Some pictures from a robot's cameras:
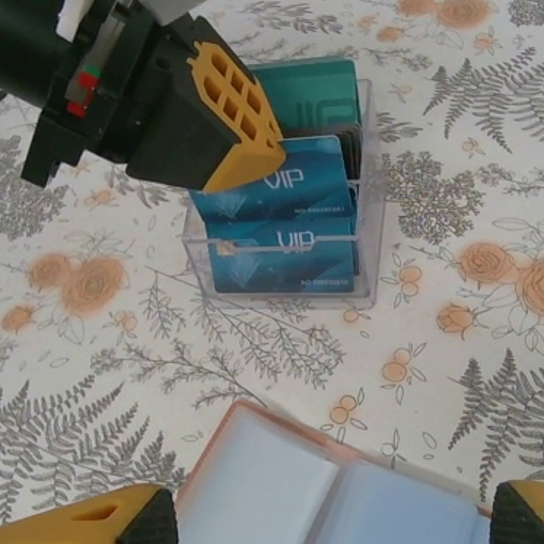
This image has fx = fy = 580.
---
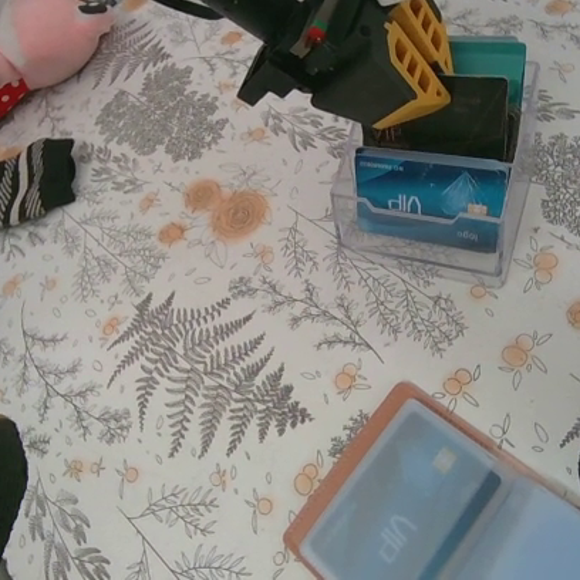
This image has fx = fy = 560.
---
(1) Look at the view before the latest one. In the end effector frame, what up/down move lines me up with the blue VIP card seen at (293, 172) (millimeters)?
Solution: 1 mm up
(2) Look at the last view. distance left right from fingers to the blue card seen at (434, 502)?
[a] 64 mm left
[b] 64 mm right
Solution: b
